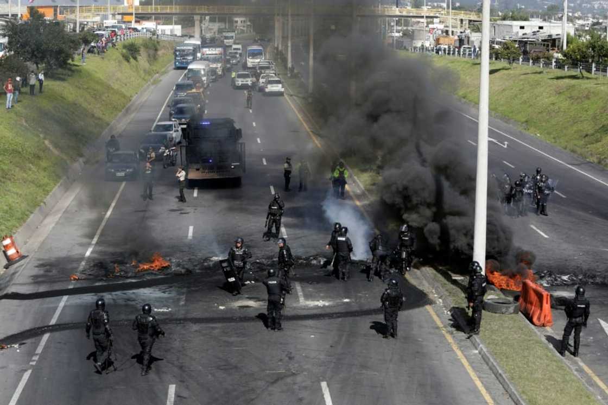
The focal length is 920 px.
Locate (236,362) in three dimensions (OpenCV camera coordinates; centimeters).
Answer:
(-144, 342, 1959)

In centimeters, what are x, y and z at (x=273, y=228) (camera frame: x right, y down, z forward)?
(-109, 93, 3303)

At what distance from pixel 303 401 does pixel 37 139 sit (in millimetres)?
33154

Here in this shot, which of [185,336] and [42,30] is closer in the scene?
[185,336]

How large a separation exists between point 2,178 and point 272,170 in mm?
13328

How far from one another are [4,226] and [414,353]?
727 inches

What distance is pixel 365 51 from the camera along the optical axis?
38688 mm

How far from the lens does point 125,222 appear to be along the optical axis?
34812mm

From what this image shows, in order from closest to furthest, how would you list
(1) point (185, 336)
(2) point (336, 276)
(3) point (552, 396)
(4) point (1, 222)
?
(3) point (552, 396), (1) point (185, 336), (2) point (336, 276), (4) point (1, 222)

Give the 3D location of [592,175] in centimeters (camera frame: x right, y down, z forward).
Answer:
(1476, -138, 4691)

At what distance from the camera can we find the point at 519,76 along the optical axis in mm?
74812

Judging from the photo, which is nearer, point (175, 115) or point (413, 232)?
point (413, 232)

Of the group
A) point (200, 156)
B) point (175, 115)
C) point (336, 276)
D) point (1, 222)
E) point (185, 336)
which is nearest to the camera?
point (185, 336)

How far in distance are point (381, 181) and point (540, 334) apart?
9.85 meters

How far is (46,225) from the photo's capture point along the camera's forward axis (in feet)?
114

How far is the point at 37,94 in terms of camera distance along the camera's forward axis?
5866cm

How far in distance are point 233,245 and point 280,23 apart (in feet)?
49.0

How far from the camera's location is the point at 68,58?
67500mm

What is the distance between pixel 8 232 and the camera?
107ft

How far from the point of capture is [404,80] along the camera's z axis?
35844 millimetres

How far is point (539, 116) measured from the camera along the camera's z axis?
63.2 metres

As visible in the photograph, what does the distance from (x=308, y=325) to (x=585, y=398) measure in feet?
23.8

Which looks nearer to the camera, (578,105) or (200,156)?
(200,156)
